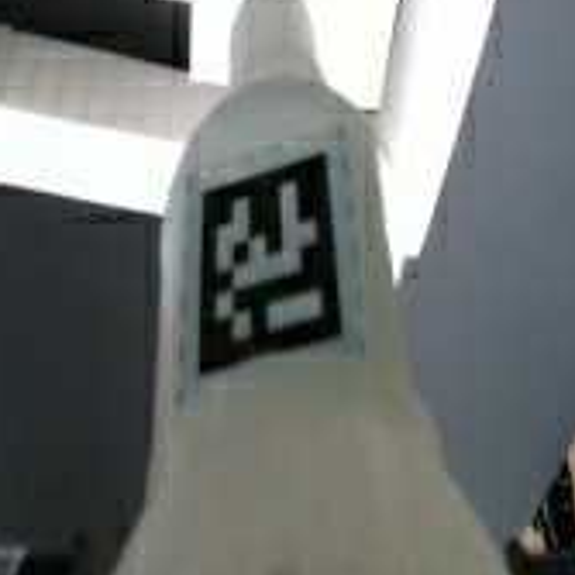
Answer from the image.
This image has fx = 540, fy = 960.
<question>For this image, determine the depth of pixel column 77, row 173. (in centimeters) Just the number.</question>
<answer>20.3</answer>
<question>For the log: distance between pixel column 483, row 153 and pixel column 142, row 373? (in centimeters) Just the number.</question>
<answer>18.3</answer>
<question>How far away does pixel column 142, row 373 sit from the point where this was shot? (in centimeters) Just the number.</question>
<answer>29.3</answer>
